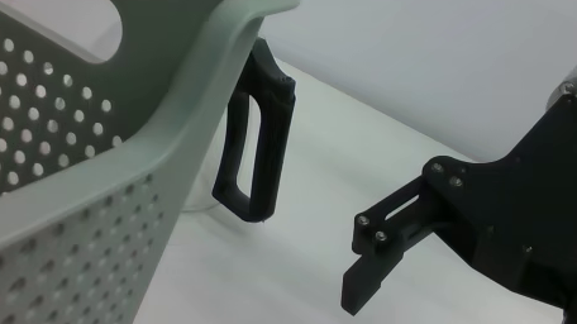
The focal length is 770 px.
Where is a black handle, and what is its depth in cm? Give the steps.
Pixel: (262, 82)
Opposite edges: (240, 218), (271, 52)
Size in pixels = √((271 - 240)² + (218 - 52)²) = 169 px
Actual size ≈ 10.2 cm
Depth = focal length × actual size / size in pixels = 770 × 10.2 / 169 = 46.5 cm
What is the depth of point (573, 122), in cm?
35.2
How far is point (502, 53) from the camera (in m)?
0.81
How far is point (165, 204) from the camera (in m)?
0.23
